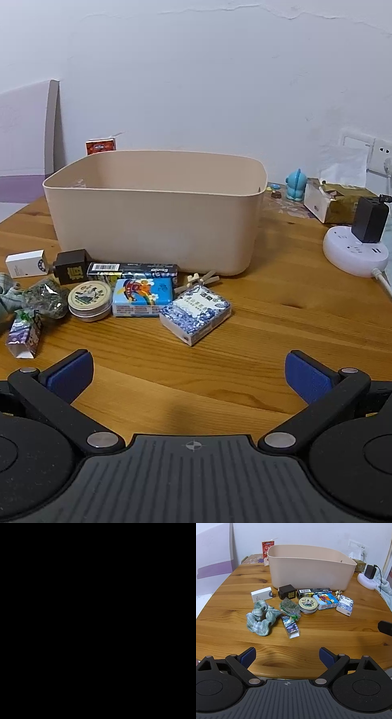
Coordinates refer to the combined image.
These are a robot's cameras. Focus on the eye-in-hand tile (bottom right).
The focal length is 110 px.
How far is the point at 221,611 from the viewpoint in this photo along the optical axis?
0.938ft

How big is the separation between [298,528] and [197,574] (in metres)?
0.82

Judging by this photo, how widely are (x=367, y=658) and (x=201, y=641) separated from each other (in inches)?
13.27

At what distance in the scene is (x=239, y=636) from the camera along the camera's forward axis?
23.8cm

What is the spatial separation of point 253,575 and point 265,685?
47.1 cm

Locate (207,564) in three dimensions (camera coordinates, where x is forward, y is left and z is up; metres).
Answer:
(0.562, 0.630, 0.421)

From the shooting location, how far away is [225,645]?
218 millimetres

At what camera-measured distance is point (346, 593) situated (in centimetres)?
38.3

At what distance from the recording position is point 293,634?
23.8 cm

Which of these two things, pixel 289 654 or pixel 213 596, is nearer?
pixel 289 654

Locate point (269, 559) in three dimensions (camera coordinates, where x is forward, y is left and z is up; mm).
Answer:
(275, 65, 170)

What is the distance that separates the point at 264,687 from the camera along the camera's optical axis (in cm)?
5.5

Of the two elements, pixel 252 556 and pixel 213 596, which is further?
pixel 252 556

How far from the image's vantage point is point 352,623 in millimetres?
284

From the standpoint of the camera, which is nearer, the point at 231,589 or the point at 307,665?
the point at 307,665

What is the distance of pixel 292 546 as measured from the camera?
398 millimetres

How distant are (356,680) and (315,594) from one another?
0.970ft
